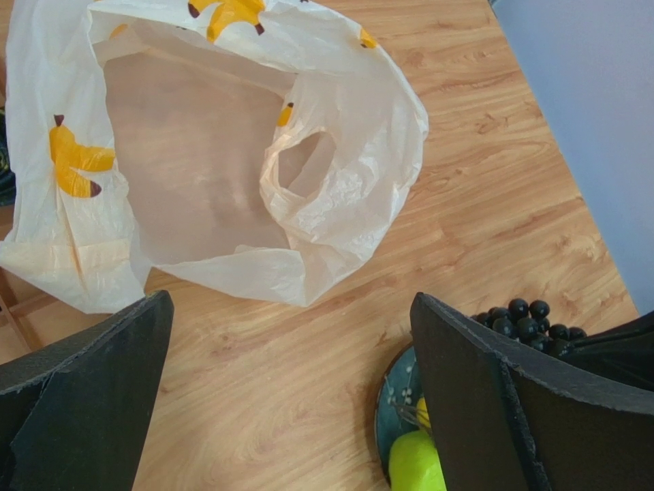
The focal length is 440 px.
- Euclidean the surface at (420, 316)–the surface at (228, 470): 36.3 centimeters
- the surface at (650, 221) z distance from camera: 79.2 centimeters
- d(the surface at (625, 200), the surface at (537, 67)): 29.0 centimeters
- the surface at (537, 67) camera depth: 86.1 centimeters
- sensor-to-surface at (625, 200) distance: 81.1 centimeters
